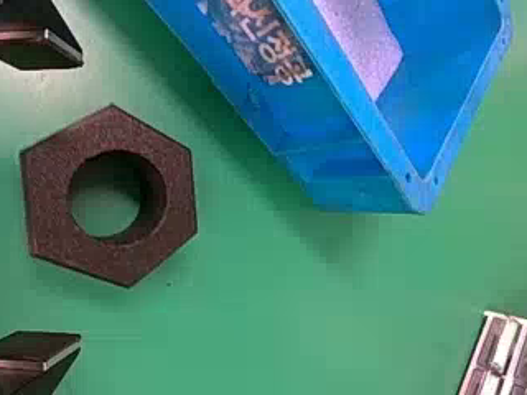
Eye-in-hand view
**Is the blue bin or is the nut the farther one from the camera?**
blue bin

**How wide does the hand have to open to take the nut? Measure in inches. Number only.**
3.3

